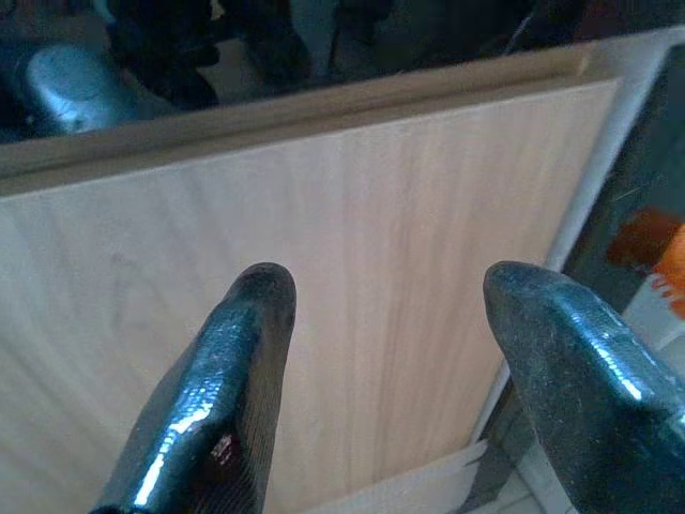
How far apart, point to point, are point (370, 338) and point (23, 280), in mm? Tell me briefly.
The actual distance between point (370, 338) and point (23, 280) is close to 198 millimetres.
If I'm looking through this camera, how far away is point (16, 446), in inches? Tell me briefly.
Point (16, 446) lies at roughly 9.4 inches from the camera.
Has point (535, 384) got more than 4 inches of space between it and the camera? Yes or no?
No.
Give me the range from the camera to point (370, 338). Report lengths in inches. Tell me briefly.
Point (370, 338) has a depth from the camera of 11.5 inches.
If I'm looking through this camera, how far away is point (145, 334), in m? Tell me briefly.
The estimated depth of point (145, 334) from the camera is 0.216 metres.
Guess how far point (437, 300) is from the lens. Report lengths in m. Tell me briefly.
The distance between the lens and point (437, 300) is 0.290 metres.
